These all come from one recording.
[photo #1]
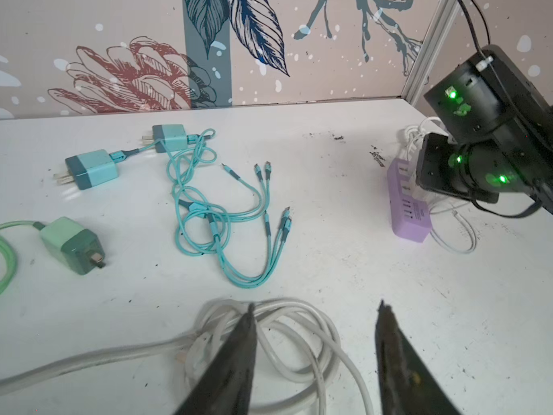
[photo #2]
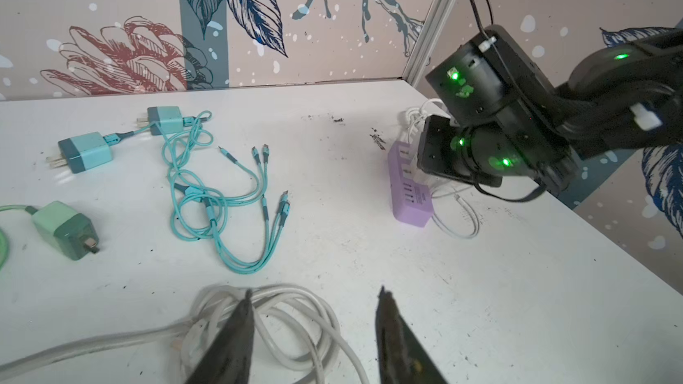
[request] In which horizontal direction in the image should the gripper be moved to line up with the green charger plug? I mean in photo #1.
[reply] Left.
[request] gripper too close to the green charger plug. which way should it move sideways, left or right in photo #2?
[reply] Right.
